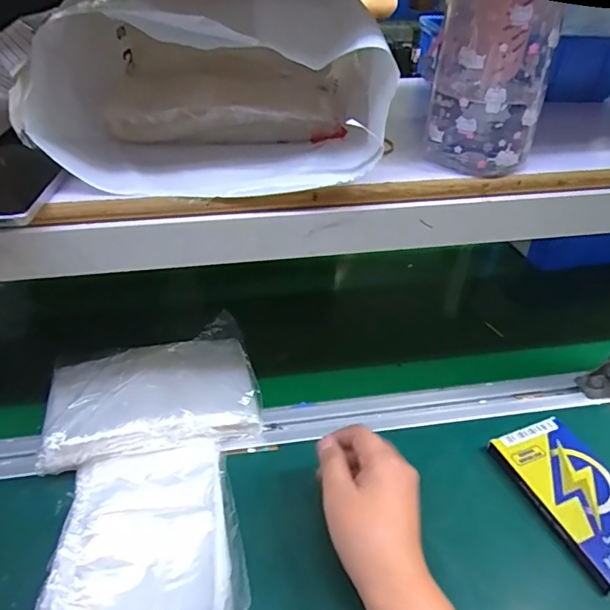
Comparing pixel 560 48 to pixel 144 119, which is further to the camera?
pixel 560 48

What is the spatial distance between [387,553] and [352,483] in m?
0.049

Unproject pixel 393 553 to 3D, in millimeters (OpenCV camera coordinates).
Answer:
(56, 158, 315)

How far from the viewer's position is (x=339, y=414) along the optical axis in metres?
0.490

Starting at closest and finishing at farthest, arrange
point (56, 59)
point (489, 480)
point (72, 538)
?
point (56, 59) < point (72, 538) < point (489, 480)

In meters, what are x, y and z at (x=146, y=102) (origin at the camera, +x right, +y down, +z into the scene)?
(-0.128, -0.163, 0.396)

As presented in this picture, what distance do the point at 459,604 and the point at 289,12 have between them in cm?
44.0

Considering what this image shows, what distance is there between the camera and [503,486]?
42.2 centimetres

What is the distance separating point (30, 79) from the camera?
296 mm

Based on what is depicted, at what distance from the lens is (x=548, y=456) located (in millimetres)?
435

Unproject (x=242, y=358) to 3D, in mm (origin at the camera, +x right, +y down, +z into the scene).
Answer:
(-64, 55, 506)

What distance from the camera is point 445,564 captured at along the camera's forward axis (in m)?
0.391

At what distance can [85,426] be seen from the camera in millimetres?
427

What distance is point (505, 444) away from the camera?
445 mm

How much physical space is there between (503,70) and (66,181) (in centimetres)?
31.1

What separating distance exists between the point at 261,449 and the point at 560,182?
0.335 m

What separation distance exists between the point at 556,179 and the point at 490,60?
0.107 meters

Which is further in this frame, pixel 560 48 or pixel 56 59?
pixel 560 48

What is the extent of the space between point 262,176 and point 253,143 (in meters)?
0.075

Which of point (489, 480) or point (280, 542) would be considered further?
point (489, 480)

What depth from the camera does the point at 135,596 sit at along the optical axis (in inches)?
13.54

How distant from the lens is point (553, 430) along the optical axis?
460 mm

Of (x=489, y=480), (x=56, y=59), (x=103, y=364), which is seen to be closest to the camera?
(x=56, y=59)
